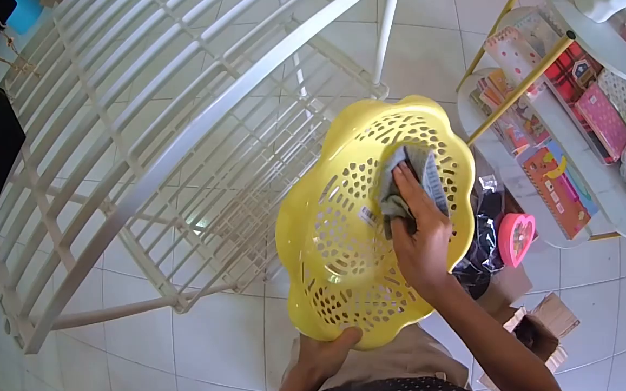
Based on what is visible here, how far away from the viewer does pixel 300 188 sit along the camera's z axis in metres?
0.242

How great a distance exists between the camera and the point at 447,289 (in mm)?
332

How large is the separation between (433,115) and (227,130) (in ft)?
0.878

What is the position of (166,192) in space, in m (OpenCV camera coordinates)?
(-0.202, -0.002, 0.426)

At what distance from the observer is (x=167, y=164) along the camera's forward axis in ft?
1.410

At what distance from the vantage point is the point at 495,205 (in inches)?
26.67

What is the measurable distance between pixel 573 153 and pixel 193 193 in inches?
25.66

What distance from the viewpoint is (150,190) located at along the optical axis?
1.401 feet

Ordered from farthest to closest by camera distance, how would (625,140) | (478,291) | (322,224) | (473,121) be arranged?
(473,121) → (478,291) → (625,140) → (322,224)

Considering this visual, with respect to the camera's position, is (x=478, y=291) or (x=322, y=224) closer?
(x=322, y=224)

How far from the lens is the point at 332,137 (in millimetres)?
250

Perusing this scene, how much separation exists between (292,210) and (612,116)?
64.2cm

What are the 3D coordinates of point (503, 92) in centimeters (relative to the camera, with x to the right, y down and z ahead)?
(46.3, -25.0, 69.1)

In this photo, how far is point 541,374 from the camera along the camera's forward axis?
0.837 ft

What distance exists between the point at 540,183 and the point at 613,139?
329mm

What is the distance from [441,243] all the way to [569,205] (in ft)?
2.278

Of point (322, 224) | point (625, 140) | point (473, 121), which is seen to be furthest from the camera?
point (473, 121)

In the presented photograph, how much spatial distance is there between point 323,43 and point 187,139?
0.762 ft

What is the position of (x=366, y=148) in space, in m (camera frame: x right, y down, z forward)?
(0.056, -0.049, 0.343)

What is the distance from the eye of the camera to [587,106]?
1.451 ft

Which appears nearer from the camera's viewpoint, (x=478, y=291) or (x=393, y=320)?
(x=393, y=320)

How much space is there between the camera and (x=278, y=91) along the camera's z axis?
439 mm
